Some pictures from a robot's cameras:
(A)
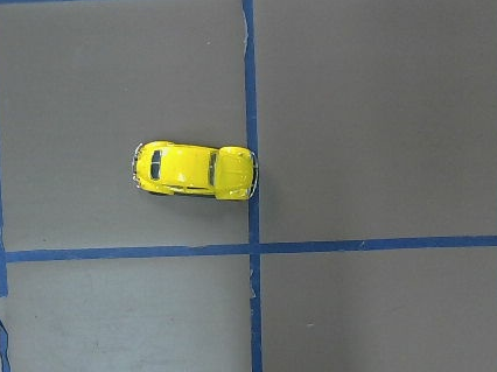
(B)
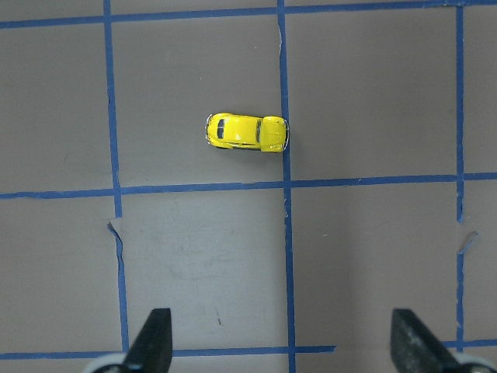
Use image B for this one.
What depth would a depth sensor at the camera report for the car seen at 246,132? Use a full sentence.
The z-distance from the camera to the car seen at 246,132 is 46.3 cm.
